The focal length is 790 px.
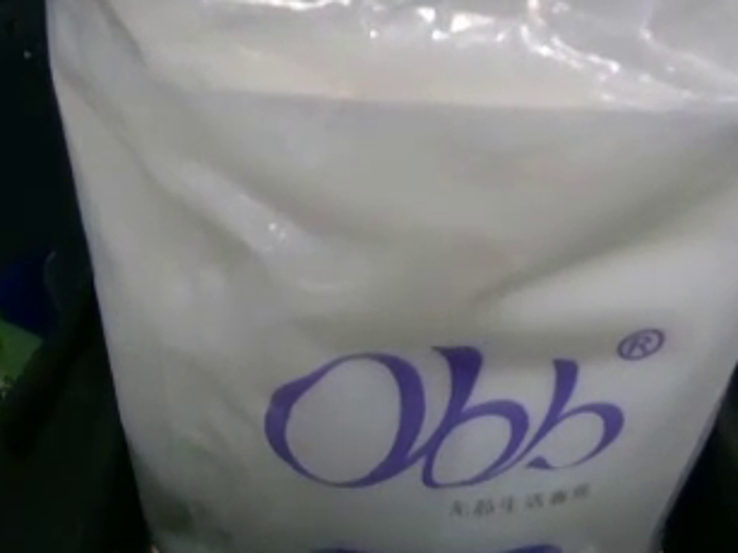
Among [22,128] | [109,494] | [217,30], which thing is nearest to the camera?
[217,30]

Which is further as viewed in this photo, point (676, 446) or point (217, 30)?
point (676, 446)

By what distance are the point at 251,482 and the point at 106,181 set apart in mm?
35

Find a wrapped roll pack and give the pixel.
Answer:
(453, 217)

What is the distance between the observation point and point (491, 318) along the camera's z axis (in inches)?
2.78

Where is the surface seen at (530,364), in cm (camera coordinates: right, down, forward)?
(1.5, 0.8, 7.4)

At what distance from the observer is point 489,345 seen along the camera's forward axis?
0.236 feet

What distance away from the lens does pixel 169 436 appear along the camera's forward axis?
0.085 metres

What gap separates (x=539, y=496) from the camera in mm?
83

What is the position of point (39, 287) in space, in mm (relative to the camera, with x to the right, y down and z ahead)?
(-139, 4, 325)

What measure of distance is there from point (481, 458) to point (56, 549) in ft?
0.140

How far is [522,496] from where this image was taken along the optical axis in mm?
82

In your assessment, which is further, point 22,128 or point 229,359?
point 22,128

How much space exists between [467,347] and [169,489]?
0.041 metres

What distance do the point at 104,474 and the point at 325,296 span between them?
0.119 ft

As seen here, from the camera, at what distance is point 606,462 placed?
0.083 m

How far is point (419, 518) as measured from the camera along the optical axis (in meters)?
0.082

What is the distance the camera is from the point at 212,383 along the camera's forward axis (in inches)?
3.07
